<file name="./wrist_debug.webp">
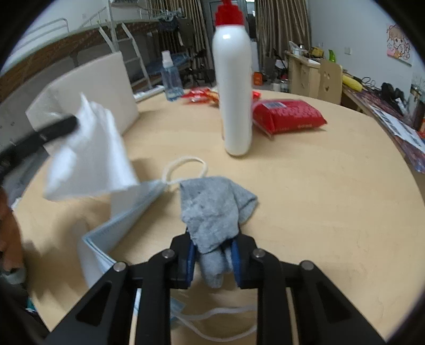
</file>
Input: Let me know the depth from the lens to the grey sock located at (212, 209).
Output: Roughly 105 mm from the viewpoint.
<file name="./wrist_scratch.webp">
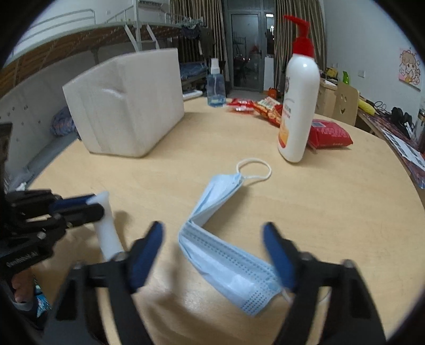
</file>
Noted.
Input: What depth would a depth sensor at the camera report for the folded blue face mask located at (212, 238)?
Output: Approximately 98 mm.
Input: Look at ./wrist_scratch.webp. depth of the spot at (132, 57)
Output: Its depth is about 150 mm.
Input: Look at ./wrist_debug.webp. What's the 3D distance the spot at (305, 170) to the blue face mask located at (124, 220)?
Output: Looks like 192 mm.
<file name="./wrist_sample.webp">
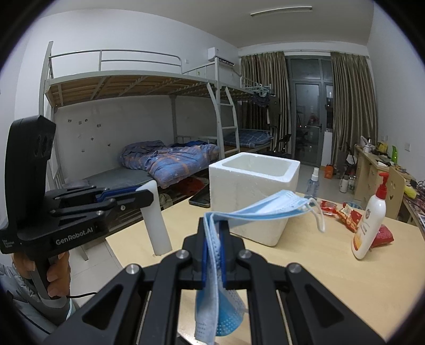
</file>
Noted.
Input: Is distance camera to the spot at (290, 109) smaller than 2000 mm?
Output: No
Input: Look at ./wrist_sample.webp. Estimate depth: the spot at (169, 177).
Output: It's about 1393 mm away.
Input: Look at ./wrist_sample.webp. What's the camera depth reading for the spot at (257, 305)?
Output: Maybe 44 mm.
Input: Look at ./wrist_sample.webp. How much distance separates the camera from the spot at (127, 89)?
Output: Close to 1484 mm.
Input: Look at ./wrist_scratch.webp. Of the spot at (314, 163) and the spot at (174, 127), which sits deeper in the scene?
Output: The more distant is the spot at (174, 127).
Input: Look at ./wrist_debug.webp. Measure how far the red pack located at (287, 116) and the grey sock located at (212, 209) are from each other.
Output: About 172 mm apart.
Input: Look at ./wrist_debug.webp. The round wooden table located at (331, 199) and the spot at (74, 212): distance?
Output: About 315 mm.
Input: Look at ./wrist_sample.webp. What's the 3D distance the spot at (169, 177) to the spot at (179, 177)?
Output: Just about 147 mm.
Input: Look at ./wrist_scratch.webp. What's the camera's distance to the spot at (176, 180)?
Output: It's 199 mm away.
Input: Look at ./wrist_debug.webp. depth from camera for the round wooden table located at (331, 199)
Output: I'd say 137 mm.
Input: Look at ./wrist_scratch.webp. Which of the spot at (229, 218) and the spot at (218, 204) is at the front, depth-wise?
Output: The spot at (218, 204) is closer.
